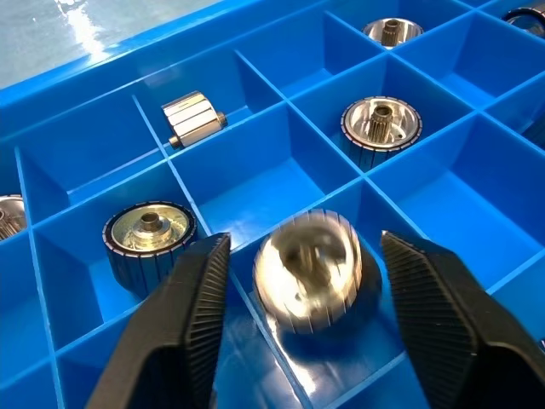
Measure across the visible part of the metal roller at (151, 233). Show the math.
True size ≈ 3.5 cm
Opposite edges: (113, 272), (179, 206)
Apparent size = √((179 - 113)² + (272 - 206)²) = 93 px
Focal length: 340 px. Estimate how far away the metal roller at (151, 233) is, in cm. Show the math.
Distance = focal length × true size / apparent size = 340 × 3.5 / 93 = 12.8 cm
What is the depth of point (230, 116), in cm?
18.9
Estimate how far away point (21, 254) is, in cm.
12.6
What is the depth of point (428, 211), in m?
0.148
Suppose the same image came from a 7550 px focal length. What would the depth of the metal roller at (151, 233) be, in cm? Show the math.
Distance = focal length × true size / apparent size = 7550 × 3.5 / 93 = 284.1 cm
